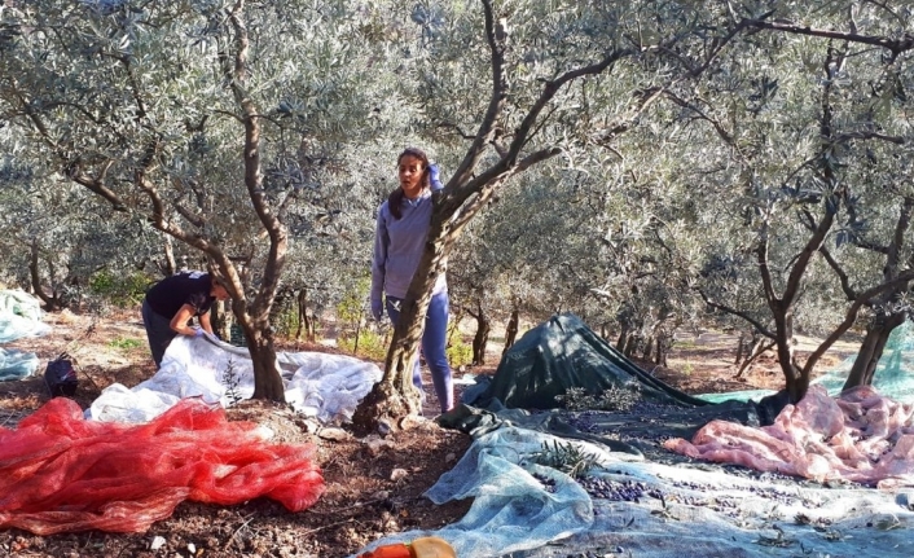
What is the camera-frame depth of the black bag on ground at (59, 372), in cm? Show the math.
Opposite edges: (62, 353), (62, 396)
True size across the view ≈ 38.5 cm
Apparent size = 396 - 353 = 43 px
Focal length ≈ 810 px
Depth = focal length · true size / apparent size = 810 · 38.5 / 43 = 725.2 cm
